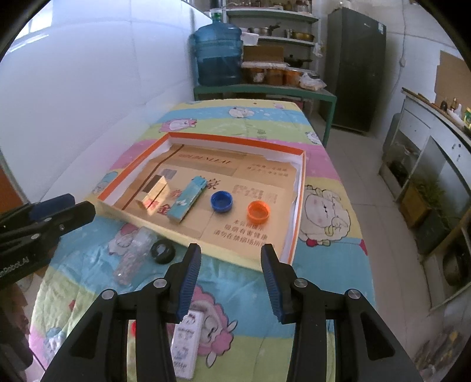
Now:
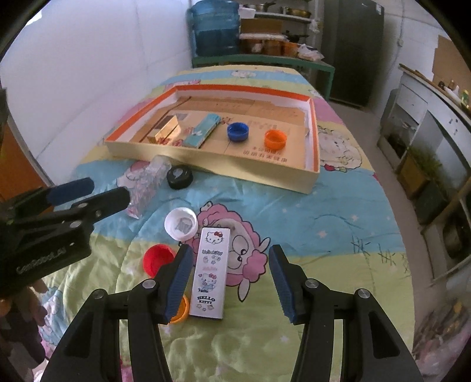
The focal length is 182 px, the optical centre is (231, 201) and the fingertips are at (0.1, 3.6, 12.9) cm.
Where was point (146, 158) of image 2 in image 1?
[134, 224]
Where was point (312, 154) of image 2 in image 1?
[293, 231]
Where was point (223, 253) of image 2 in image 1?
[195, 332]
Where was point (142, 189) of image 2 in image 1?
[129, 263]
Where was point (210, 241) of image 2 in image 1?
[184, 320]
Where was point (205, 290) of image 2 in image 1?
[179, 357]
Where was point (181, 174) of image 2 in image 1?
[164, 252]
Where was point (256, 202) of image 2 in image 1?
[229, 285]
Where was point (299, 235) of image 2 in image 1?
[266, 319]
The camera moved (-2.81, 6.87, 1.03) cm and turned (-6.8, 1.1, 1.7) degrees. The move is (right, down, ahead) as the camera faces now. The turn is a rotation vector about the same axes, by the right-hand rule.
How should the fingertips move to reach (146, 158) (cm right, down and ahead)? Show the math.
Same point in image 1: (134, 224)
Lens distortion: too large to triangulate
Estimated depth: about 22.2 cm
Right of the camera: about -11.5 cm
Down from the camera: about -5.8 cm
From the fingertips = (right, down, depth) - fingertips = (-11.5, -5.8, 22.2) - (0.1, 3.6, 12.9) = (-11.6, -9.4, 9.3) cm
Between the fingers? no
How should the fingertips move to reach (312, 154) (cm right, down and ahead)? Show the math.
Same point in image 1: (293, 231)
Lens distortion: too large to triangulate
Estimated depth: about 20.5 cm
Right of the camera: about 10.0 cm
Down from the camera: about -5.8 cm
From the fingertips = (right, down, depth) - fingertips = (10.0, -5.8, 20.5) - (0.1, 3.6, 12.9) = (9.9, -9.4, 7.6) cm
Between the fingers? no
